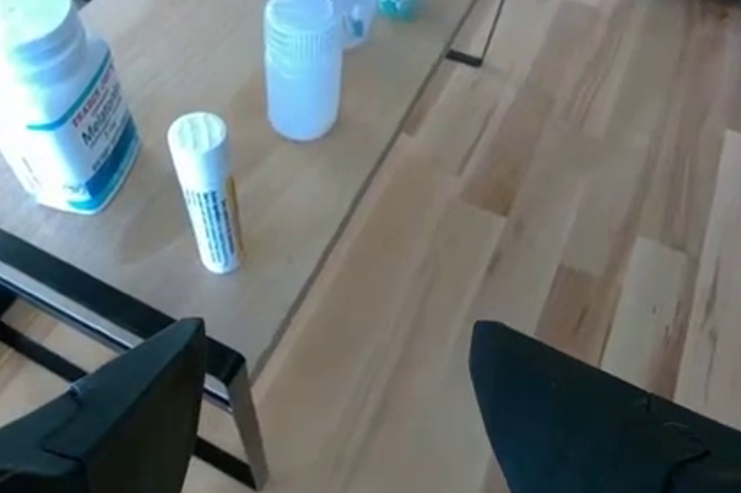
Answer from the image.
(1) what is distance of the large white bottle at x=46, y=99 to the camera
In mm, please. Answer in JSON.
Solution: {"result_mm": 194}
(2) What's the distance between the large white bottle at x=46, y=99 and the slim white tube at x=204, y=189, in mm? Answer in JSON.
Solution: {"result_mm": 65}
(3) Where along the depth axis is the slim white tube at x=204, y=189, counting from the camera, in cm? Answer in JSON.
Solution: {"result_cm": 18.3}
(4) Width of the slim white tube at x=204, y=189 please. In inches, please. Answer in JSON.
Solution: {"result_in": 0.6}
